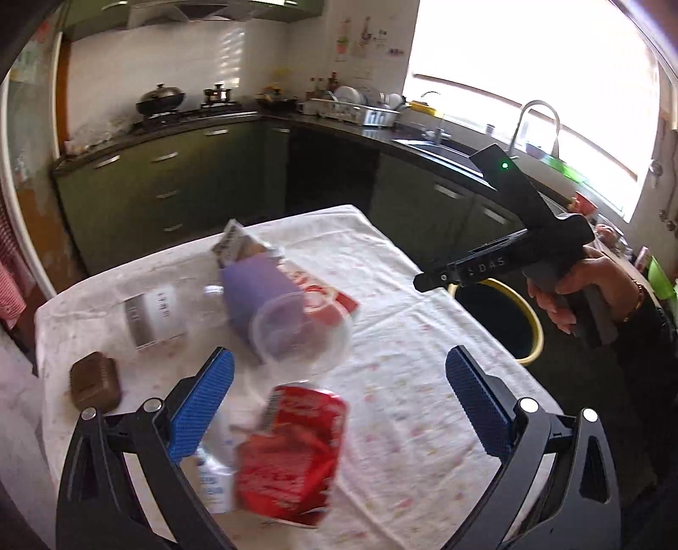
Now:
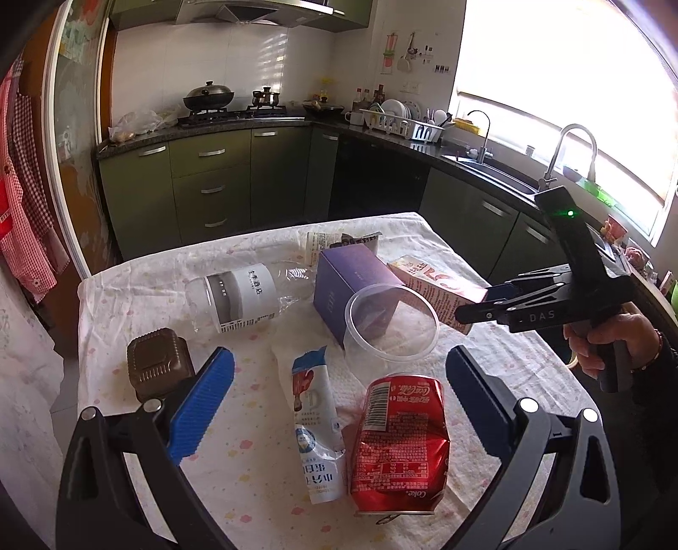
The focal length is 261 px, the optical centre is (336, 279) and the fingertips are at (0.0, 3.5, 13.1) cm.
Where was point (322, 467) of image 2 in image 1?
[216, 480]
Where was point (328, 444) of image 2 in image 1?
[222, 459]
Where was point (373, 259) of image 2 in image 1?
[273, 273]
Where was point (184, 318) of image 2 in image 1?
[115, 339]
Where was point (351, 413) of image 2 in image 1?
[251, 429]
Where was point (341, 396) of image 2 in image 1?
[240, 413]
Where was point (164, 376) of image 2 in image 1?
[97, 396]
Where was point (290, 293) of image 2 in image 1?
[207, 308]
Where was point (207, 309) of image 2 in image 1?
[125, 333]
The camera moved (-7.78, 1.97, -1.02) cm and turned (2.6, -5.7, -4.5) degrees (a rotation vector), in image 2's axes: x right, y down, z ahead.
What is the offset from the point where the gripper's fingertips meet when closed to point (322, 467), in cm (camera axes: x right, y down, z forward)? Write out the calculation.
In image 1: (216, 480)
Lens distortion: too large to triangulate
Depth: about 14.4 cm
Right of the camera: about -0.9 cm
Down from the camera: about 12.9 cm
Offset = (right, down, depth) - fingertips = (-0.9, 12.9, 14.4) - (0.0, 3.5, 13.1) = (-0.9, 9.4, 1.3) cm
Would closing now pinch that exact spot? no
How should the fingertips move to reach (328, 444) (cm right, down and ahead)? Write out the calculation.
In image 1: (222, 459)
Lens distortion: too large to triangulate
Depth: about 16.1 cm
Right of the camera: about -0.6 cm
Down from the camera: about 12.0 cm
Offset = (right, down, depth) - fingertips = (-0.6, 12.0, 16.1) - (0.0, 3.5, 13.1) = (-0.6, 8.5, 3.0) cm
Would closing now pinch that exact spot? no
